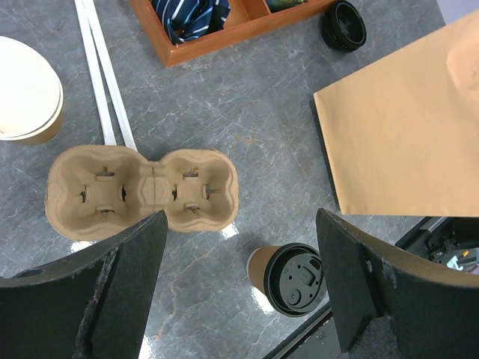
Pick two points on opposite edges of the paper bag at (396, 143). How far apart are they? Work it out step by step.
True size ≈ 21.4 cm
Edges: (396, 51), (396, 214)
Apparent size = 214 − 51 = 163 px
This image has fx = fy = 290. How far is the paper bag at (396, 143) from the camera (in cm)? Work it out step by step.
Distance = focal length × true size ÷ apparent size = 290 × 21.4 ÷ 163 = 38.1 cm
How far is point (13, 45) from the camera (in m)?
0.253
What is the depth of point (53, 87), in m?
0.264
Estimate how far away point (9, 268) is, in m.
0.321
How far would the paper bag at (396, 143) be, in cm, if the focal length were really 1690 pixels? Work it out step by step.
Distance = focal length × true size ÷ apparent size = 1690 × 21.4 ÷ 163 = 221.9 cm
